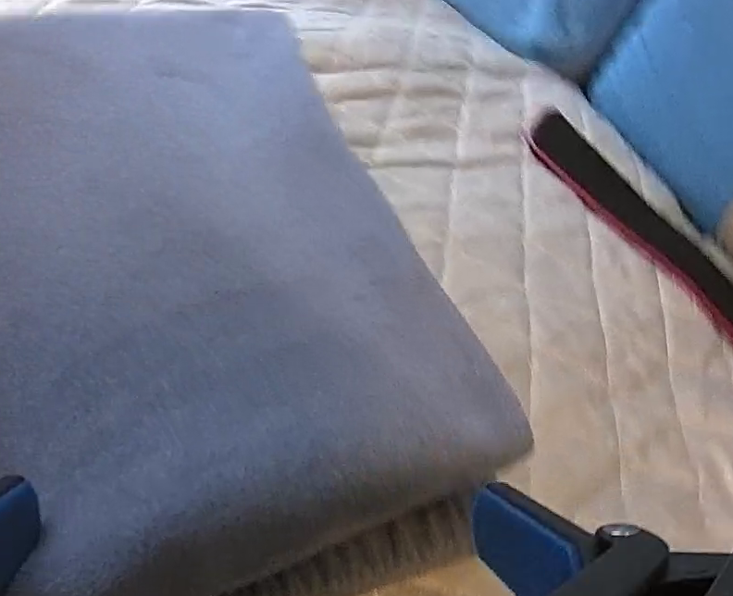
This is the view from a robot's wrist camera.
The camera depth at pixel (17, 37) is 10.3 inches.
Depth-wise, pixel (250, 93) exceeds pixel (115, 586) by 6.1 inches.
Pixel (136, 241) has a depth from the camera of 7.8 inches.
The camera is separated from pixel (646, 321) by 14.0 inches.
In the real scene, pixel (17, 37) and pixel (441, 137) are separated by 9.8 inches, point to point.
Pixel (441, 137) has a depth from the camera of 16.2 inches.
